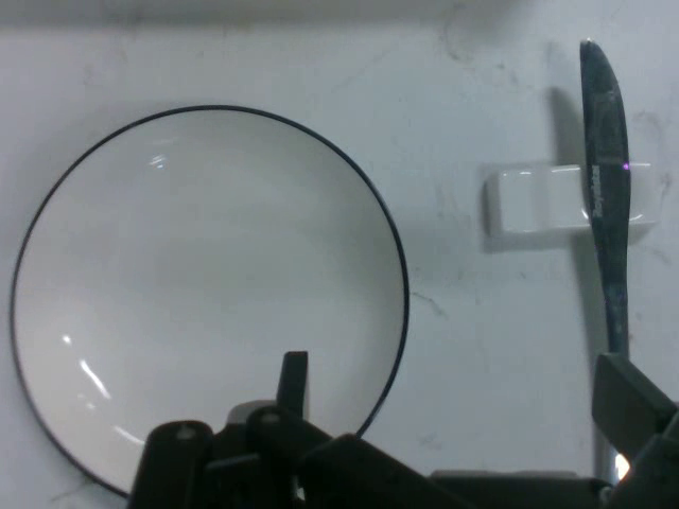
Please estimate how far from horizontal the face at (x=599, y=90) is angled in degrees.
approximately 11°

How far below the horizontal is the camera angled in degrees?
approximately 82°

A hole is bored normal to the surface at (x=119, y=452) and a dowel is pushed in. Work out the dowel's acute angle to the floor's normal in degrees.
approximately 43°

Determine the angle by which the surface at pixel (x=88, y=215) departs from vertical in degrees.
approximately 63°

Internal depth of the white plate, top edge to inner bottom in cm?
approximately 1.9 cm

